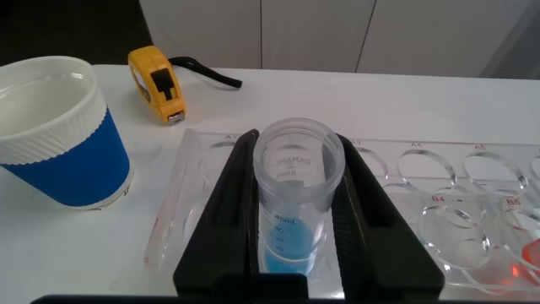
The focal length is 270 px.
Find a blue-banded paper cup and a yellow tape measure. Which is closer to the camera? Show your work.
Blue-banded paper cup: at (59, 127), depth ≈ 14.8 cm
Yellow tape measure: at (155, 83), depth ≈ 24.0 cm
Comparison: 14.8 < 24.0
Answer: blue-banded paper cup
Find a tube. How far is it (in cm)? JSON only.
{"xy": [291, 228], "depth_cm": 10.4}
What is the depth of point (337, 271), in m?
0.17
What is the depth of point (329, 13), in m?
0.95
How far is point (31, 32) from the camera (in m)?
1.95
